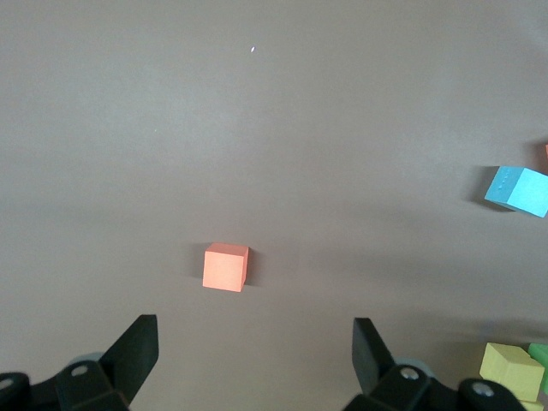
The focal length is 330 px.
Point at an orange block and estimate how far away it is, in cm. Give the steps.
Position in the image: (225, 261)
Edges: (222, 289), (227, 244)
Apparent size = sqrt((227 - 222)^2 + (289 - 244)^2) = 45 px
Actual size: about 7.5 cm
Distance from the camera = focal length * actual size / apparent size = 330 * 7.5 / 45 = 55.0 cm
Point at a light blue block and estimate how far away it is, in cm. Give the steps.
Position in the image: (518, 188)
Edges: (514, 210), (528, 168)
Apparent size = sqrt((528 - 514)^2 + (210 - 168)^2) = 44 px
Actual size: about 6.3 cm
Distance from the camera = focal length * actual size / apparent size = 330 * 6.3 / 44 = 47.2 cm
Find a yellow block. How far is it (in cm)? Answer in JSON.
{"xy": [507, 366], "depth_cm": 53.4}
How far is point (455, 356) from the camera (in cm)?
59.4
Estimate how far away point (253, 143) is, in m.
0.554
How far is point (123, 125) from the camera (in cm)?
55.7
